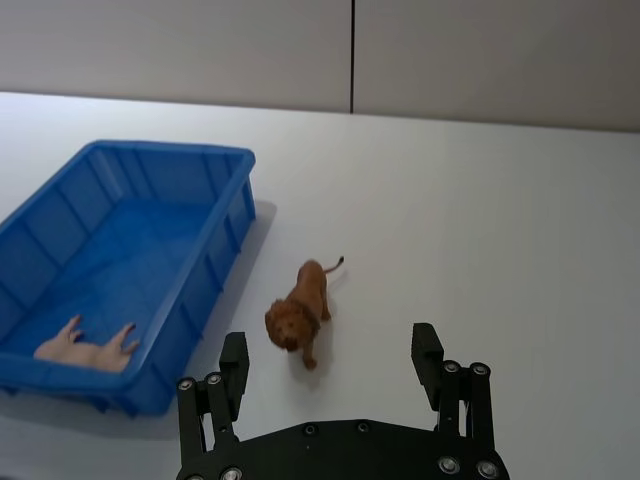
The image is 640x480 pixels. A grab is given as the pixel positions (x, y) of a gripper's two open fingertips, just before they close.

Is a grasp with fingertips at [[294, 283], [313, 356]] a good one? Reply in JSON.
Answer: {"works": false, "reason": "slips"}

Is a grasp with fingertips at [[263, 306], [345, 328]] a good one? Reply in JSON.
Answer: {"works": true}

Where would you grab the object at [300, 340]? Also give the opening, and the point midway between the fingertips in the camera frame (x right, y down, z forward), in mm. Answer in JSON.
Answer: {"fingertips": [[256, 299], [357, 322]], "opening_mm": 77, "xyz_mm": [-9, 51, 286]}

